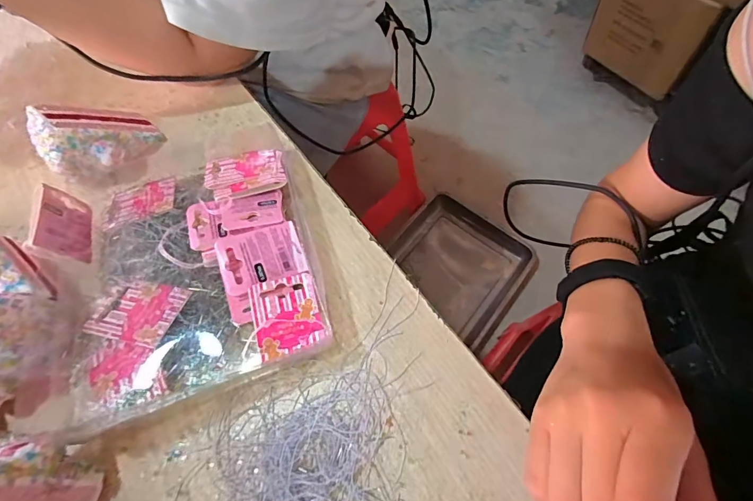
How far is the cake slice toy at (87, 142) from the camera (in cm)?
34.9
